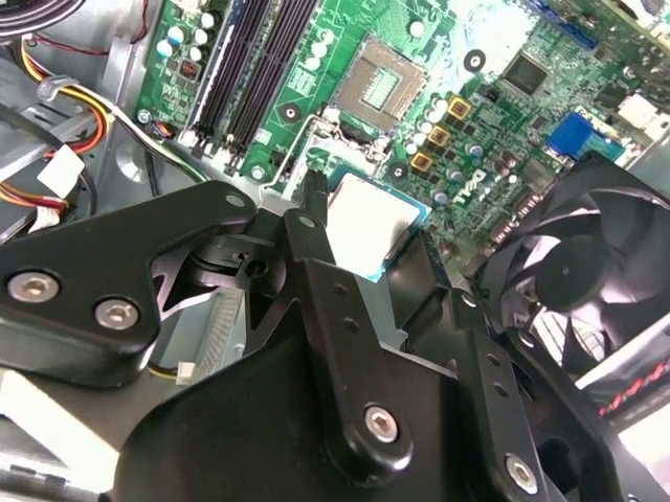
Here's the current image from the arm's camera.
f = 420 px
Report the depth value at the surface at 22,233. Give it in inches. 8.3 inches or so.
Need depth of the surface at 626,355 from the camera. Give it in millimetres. Somewhere near 148 millimetres.
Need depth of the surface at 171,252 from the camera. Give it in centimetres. Depth: 8.4 centimetres.
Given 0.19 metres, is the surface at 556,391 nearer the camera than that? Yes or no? Yes
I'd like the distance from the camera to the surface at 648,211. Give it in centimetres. Close to 17.3 centimetres.
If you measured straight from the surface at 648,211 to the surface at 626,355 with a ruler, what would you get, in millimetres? It comes to 66 millimetres.
